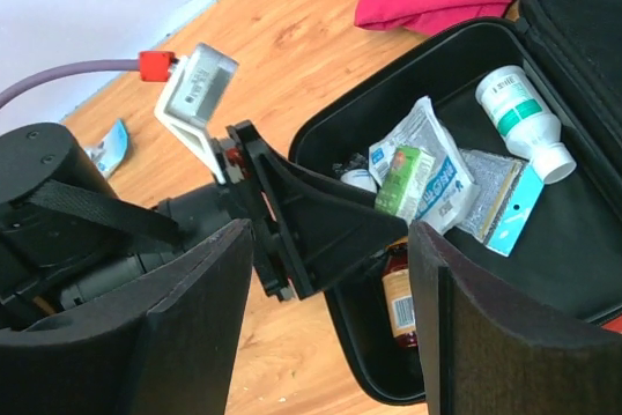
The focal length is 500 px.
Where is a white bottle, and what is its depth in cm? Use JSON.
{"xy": [527, 125], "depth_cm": 38.9}
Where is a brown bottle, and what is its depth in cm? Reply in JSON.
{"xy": [394, 272], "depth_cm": 39.9}
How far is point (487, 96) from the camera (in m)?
0.418
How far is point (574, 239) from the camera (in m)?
0.384
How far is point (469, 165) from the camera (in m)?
0.428
